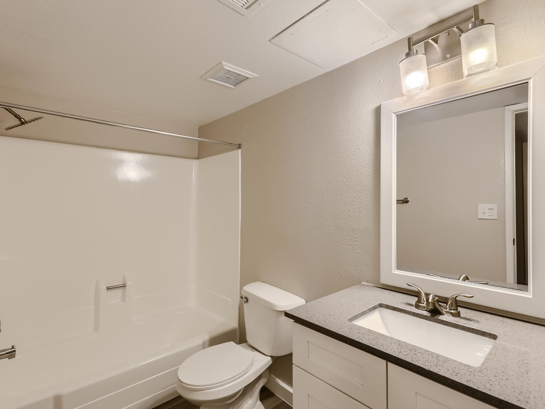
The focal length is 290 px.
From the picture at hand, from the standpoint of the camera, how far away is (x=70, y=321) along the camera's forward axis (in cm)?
235

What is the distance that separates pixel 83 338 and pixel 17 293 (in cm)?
58

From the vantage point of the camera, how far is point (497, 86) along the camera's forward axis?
113 cm

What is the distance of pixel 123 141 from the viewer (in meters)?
2.79

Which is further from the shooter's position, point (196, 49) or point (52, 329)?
point (52, 329)

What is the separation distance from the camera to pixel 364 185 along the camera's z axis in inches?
63.1

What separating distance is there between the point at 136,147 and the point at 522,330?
122 inches

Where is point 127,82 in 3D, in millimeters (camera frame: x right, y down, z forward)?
(-1013, -852, 2044)

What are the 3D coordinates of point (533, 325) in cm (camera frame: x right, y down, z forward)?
(96, 45, 101)

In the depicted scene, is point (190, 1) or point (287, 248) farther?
point (287, 248)

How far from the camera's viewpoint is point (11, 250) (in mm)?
2123

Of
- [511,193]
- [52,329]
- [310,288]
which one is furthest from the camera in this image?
[52,329]

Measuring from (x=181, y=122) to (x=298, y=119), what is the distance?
160 cm

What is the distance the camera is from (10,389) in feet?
6.22

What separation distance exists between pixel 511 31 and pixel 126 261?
118 inches

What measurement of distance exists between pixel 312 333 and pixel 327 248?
2.40 ft

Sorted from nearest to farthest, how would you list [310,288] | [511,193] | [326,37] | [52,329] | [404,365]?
[404,365] < [511,193] < [326,37] < [310,288] < [52,329]

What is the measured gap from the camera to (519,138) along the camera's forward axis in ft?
3.55

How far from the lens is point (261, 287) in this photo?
214cm

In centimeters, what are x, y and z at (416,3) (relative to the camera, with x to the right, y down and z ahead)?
(62, -86, 120)

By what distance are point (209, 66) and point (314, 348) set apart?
166cm

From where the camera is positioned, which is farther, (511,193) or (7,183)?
(7,183)

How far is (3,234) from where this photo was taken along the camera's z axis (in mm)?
2099
